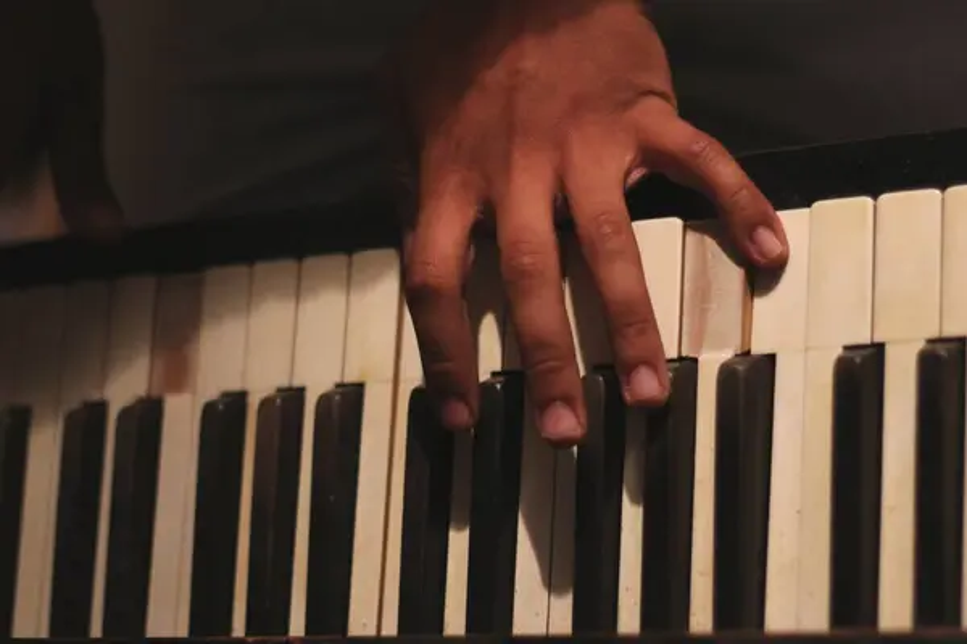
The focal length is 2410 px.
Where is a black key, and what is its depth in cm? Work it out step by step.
Pixel: (940, 482)
Edge pixels: (937, 623), (943, 340)
Size in the image = √((943 - 937)² + (623 - 340)²) = 283 px
Physical size ≈ 9.3 cm
Distance = focal length × physical size / size in the image = 2410 × 9.3 / 283 = 79.2 cm
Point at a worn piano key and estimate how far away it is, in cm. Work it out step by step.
Pixel: (901, 351)
Edge pixels: (892, 628), (911, 190)
Size in the image = √((911 - 892)² + (628 - 190)²) = 438 px
Physical size ≈ 14.7 cm
Distance = focal length × physical size / size in the image = 2410 × 14.7 / 438 = 80.9 cm
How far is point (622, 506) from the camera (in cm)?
84.3
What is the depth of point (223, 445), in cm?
93.1
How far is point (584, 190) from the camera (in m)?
0.861
